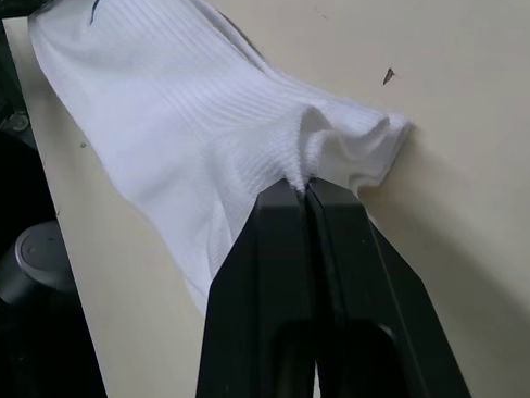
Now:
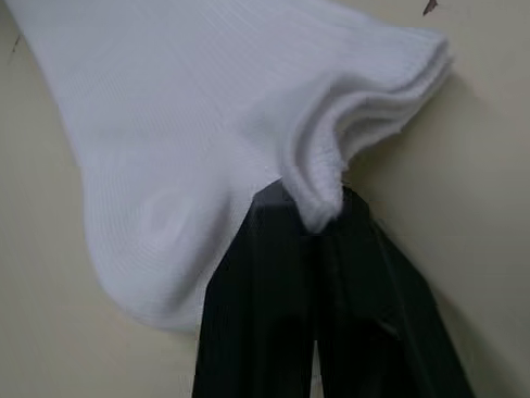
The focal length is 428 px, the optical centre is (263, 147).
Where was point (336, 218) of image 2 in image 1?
on the gripper
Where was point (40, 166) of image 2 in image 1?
[130, 224]
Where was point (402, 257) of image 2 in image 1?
on the gripper
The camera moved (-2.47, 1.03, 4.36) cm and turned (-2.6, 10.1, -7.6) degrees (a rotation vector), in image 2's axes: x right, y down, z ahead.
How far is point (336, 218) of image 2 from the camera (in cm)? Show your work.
Same point in image 1: it moves with the camera, so can't triangulate
Estimated depth ≈ 7.0 cm
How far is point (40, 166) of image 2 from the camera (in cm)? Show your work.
Same point in image 1: (130, 224)
Lens distortion: small
With the camera's turn undone = (130, 224) rotated by (2.6, -10.1, 7.6) degrees = (34, 185)
Disparity in y = 185 - 166 = 19 px
Pixels from centre = 185 - 147 = 38 px
Depth = (focal length * move down - pixels from centre * move ahead) / disparity = (428 * 1.03 - 38 * 4.36) / 19 = (440.84 - 165.68) / 19 = 275.16 / 19 = 14.5 cm
